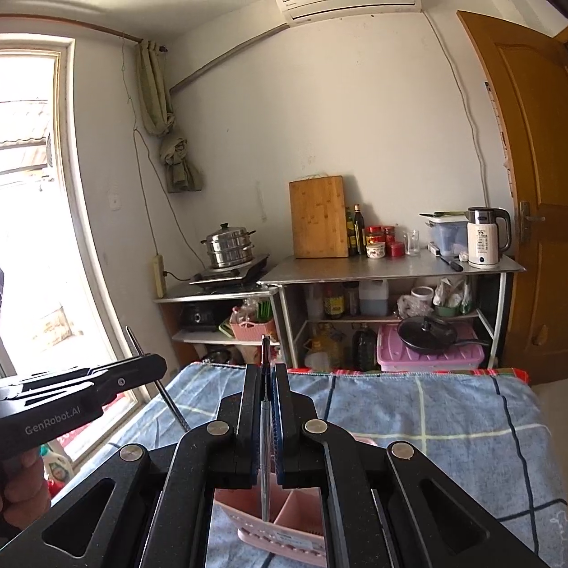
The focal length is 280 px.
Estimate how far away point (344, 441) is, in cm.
7.1
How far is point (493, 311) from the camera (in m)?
0.984
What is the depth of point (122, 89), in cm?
110.3
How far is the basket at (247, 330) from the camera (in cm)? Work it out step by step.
True span ≈ 22.1 cm
Edge pixels: (233, 333), (276, 329)
Span in the image = √((276 − 233)² + (333 − 329)²) = 43 px
Distance = focal length × true span ÷ span in the image = 280 × 22.1 ÷ 43 = 143.9 cm
